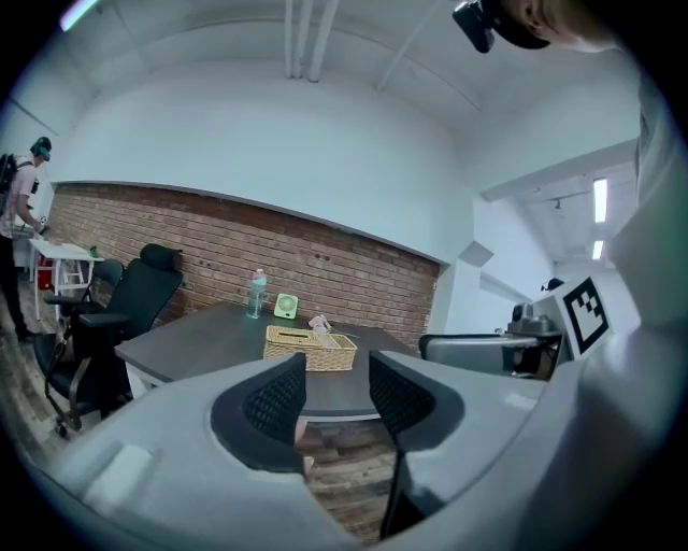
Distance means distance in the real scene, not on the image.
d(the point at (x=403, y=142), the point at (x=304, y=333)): 170.5 cm
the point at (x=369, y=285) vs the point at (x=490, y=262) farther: the point at (x=490, y=262)
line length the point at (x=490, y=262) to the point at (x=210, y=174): 276.2 cm
